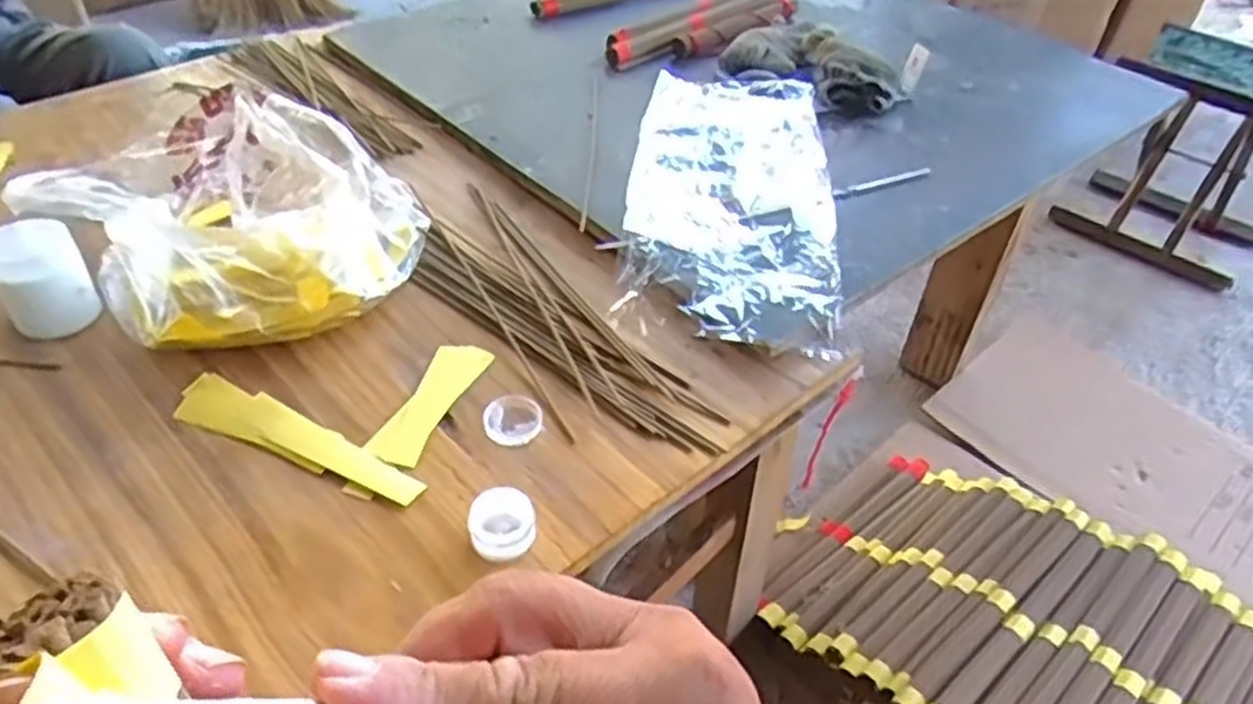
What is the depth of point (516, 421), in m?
0.561
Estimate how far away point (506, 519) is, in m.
0.476
